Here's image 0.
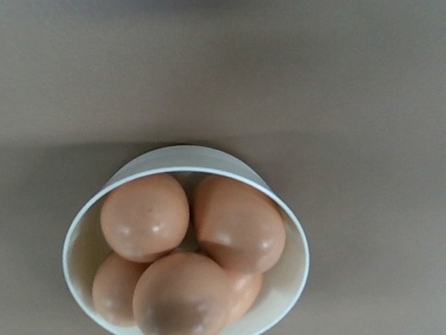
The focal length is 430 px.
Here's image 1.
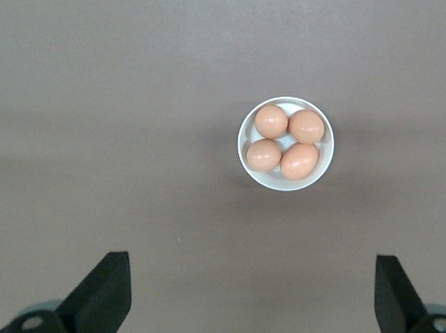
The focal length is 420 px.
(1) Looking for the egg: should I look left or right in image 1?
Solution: Right.
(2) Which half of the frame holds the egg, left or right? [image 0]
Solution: Left.
